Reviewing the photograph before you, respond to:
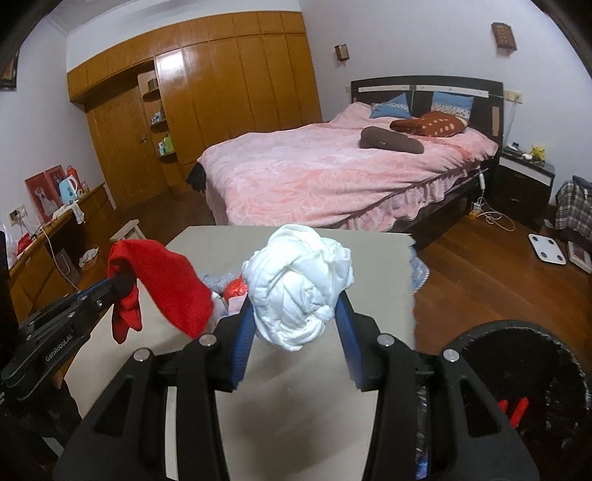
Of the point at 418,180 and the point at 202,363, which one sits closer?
the point at 202,363

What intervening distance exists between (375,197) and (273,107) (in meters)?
2.846

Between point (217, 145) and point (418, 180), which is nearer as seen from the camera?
point (418, 180)

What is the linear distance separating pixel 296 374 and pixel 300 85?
3666 millimetres

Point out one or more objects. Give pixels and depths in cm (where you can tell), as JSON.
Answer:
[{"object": "white wad", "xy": [300, 287], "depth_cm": 9.8}, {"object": "black bin", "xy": [518, 392]}]

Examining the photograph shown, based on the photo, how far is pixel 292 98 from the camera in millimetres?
2924

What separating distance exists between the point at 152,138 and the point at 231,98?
1.243 m

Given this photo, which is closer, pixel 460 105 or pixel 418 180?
pixel 418 180

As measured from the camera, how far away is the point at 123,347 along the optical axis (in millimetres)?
278

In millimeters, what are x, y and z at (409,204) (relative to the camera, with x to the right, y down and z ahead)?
(483, -164, 878)

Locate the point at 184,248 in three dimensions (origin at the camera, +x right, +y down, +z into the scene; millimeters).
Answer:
(-282, 13, 520)

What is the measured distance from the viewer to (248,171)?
0.778 m

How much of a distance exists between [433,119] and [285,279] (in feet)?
5.689

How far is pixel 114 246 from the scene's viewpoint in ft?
0.456

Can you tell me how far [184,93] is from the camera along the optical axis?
2.211 m

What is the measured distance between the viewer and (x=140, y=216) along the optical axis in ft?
8.111

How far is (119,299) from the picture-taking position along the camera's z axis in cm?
13.7

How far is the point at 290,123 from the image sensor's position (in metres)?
3.103
